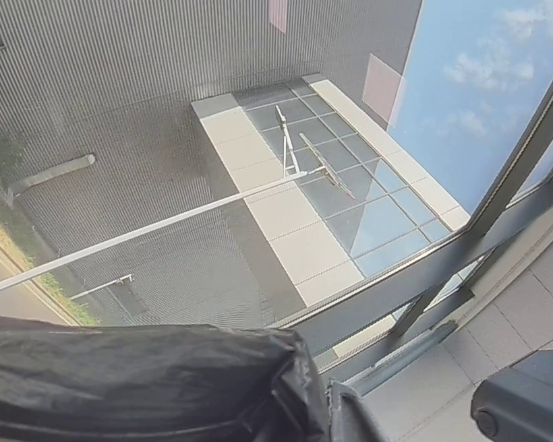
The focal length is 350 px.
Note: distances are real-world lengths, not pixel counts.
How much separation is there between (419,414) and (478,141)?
10.482ft

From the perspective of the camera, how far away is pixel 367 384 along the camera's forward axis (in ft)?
10.26

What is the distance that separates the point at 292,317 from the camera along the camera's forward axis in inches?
55.59

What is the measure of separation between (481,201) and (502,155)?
28.8 centimetres

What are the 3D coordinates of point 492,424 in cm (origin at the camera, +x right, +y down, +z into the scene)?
(13.2, 12.9, 17.6)

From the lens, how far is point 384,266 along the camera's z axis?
149.9 cm

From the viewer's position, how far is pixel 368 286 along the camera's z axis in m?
1.47

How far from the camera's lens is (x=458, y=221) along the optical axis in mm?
1565

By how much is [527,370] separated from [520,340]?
3270 mm

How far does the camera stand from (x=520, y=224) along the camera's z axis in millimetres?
1726

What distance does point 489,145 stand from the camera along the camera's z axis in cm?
123.2

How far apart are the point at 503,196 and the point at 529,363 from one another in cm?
154.0

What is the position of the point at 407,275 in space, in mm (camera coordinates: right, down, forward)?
(590, 252, 1507)

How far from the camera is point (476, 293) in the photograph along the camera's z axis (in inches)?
116.93

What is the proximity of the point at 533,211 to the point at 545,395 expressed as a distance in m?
2.14

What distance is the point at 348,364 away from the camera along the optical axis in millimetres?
2717

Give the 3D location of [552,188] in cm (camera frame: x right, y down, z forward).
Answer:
(180.0, -20.6, 187.7)
